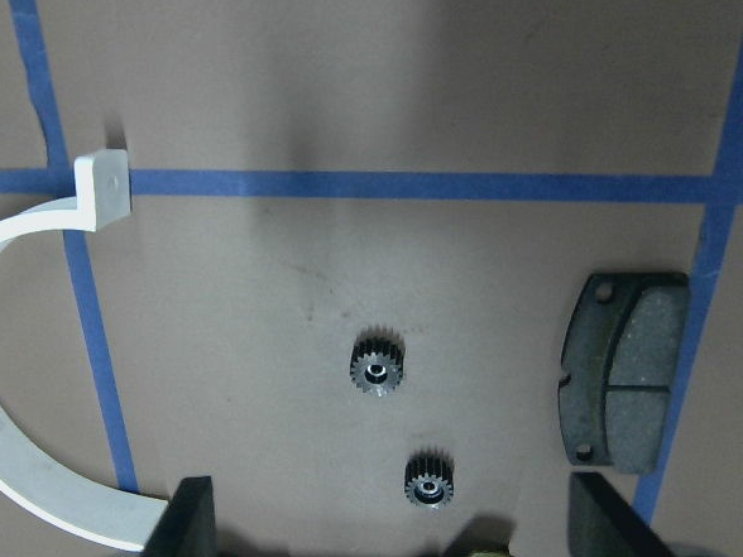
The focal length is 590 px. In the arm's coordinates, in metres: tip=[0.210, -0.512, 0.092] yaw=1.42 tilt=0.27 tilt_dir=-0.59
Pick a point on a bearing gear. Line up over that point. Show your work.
Bearing gear: at (430, 474)
Going straight down, the gripper lands at: (397, 342)
Gap right in the image ≈ 0.016 m
Gap up in the image ≈ -0.062 m
Image right, in the arm's axes = (cos(yaw), sin(yaw)) = (cos(1.42), sin(1.42)) = (0.150, 0.989)
Image up, in the arm's axes = (-sin(yaw), cos(yaw)) = (-0.989, 0.150)
Move = gap right × image right + gap up × image up = 0.016 × (0.150, 0.989) + (-0.062) × (-0.989, 0.150) = (0.064, 0.007) m
Target = tip + move = (0.210, -0.512) + (0.064, 0.007) = (0.274, -0.505) m
Length of the move = √(0.064² + 0.007²) = 0.064 m
Lined up before moving (within 0.02 m)? 0.064 ≥ 0.02, so no
